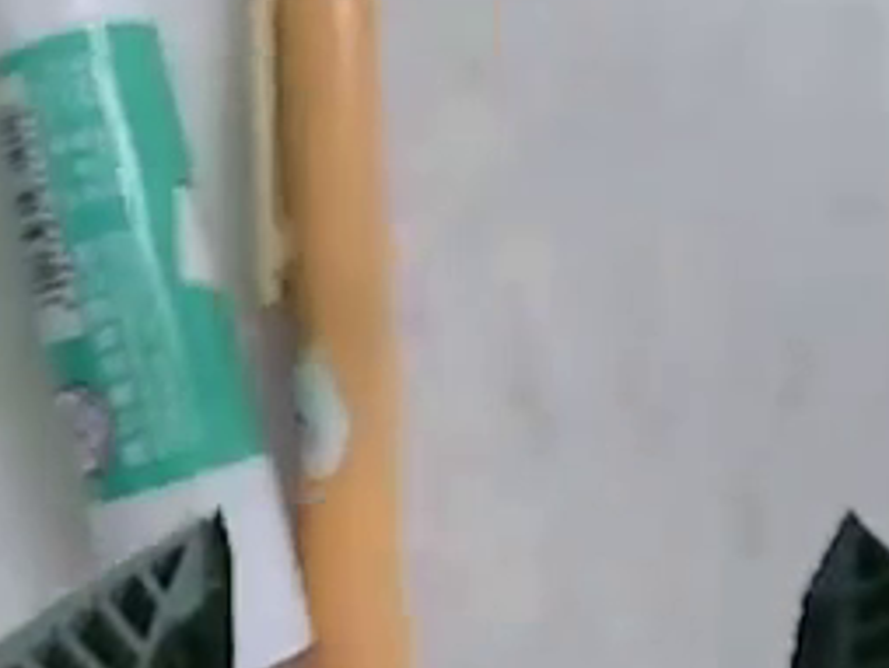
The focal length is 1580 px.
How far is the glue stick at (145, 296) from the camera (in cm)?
17.0
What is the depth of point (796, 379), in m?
0.193
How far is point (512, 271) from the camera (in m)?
0.192
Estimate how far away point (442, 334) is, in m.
0.191
